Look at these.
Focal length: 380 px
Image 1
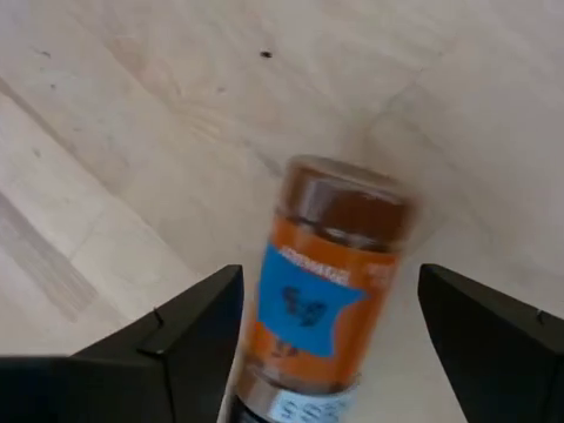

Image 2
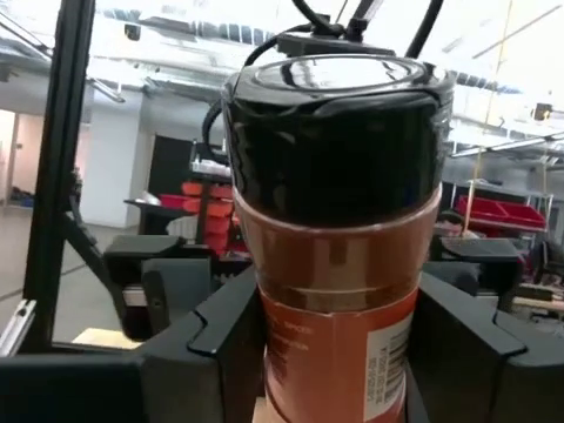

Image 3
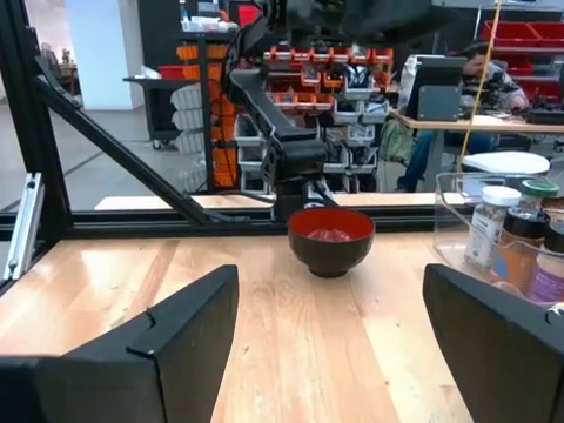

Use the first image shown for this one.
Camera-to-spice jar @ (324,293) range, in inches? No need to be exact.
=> 4
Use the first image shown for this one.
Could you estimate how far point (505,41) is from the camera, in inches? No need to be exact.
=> 5
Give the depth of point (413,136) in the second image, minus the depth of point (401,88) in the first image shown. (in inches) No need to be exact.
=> -3
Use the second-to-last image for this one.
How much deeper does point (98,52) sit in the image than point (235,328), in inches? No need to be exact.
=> 166
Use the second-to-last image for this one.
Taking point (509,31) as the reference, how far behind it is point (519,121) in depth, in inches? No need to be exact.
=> 46
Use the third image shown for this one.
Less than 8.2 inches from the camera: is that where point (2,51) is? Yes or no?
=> No.
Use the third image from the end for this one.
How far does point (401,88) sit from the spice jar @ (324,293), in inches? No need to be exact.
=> 3
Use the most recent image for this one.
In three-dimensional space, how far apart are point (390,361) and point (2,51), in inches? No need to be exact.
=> 23
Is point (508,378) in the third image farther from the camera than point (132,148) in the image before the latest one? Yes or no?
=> No.
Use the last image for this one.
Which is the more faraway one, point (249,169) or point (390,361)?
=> point (249,169)
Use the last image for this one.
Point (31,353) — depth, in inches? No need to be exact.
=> 15
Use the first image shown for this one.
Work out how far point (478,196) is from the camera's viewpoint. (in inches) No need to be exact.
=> 5
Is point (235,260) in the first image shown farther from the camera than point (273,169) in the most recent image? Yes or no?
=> No.
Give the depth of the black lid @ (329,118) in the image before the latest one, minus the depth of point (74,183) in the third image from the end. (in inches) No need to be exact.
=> -5
